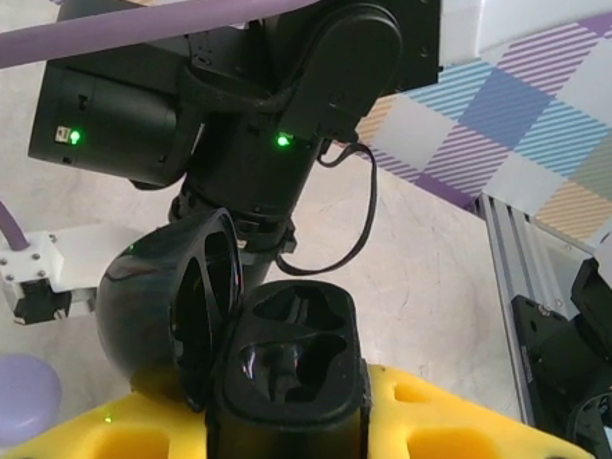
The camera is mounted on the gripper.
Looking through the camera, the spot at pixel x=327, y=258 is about 20.7in away.
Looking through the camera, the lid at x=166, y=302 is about 2.9in away.
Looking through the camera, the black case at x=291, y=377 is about 3.2in away.
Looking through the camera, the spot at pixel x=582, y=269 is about 19.2in away.
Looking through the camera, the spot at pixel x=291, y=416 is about 2.7in away.
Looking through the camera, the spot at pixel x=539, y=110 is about 28.1in away.
